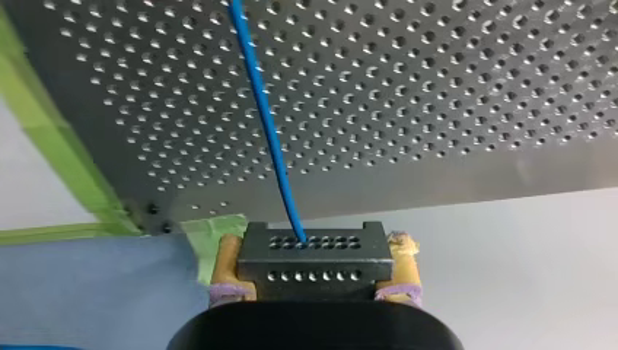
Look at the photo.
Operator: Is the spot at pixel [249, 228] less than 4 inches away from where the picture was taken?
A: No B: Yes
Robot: A
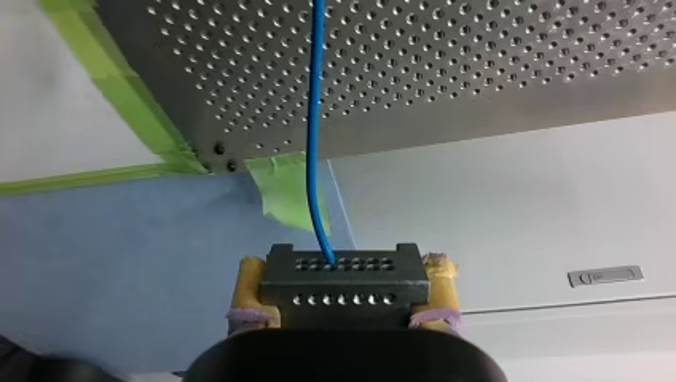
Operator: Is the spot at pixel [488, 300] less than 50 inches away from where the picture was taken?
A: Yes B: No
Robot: A
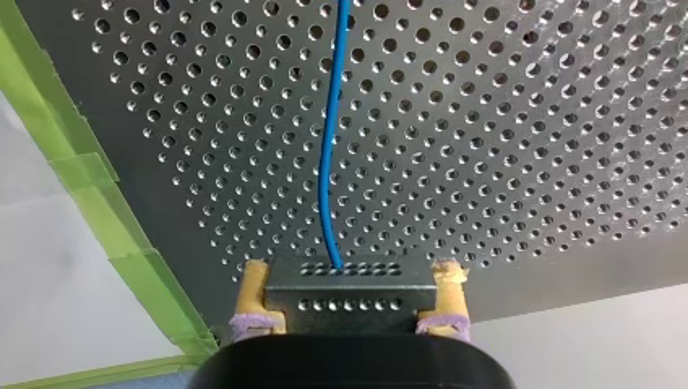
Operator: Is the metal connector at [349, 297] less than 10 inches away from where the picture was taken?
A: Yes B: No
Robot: A
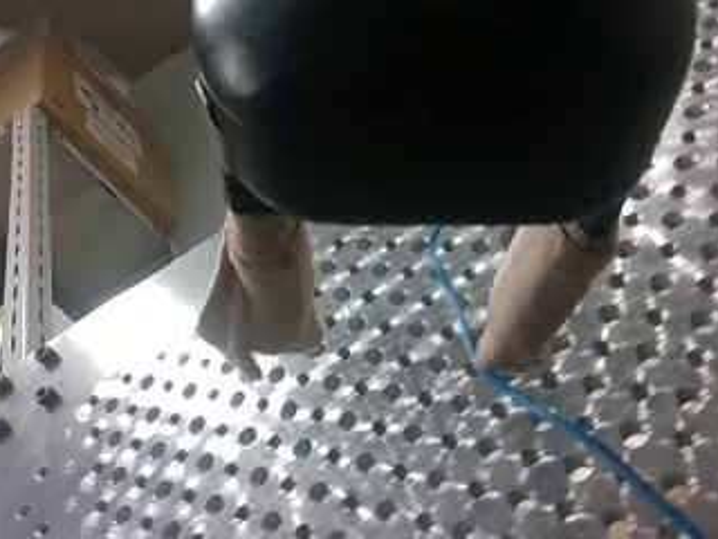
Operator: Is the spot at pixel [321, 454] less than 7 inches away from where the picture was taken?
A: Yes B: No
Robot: B
